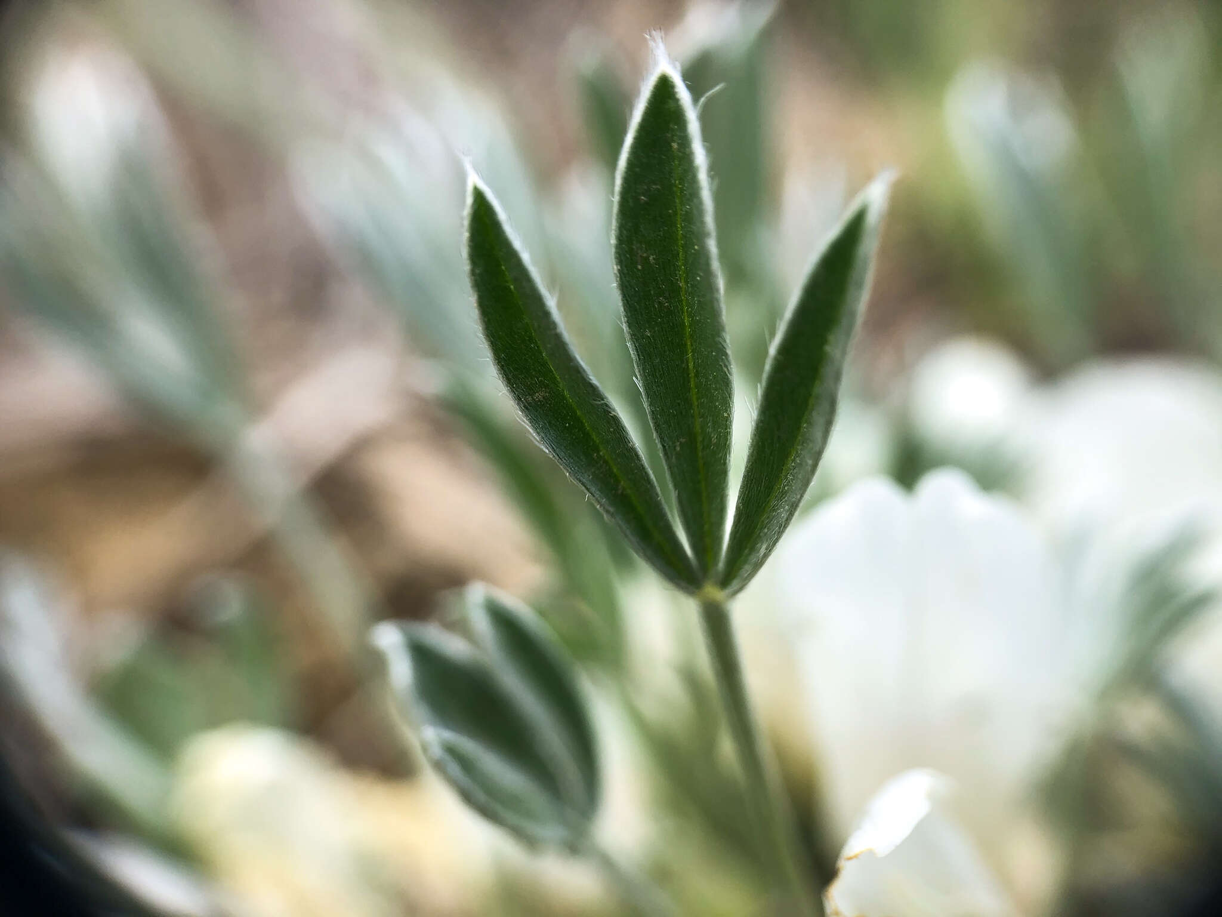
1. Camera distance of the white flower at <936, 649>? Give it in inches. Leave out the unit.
2.1
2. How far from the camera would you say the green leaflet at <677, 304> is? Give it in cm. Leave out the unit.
3.8
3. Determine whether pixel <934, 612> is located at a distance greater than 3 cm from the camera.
Yes
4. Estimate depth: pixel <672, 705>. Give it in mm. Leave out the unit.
67
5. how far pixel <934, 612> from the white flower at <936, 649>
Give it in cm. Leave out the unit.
0.2
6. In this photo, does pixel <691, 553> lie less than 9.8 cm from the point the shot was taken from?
Yes
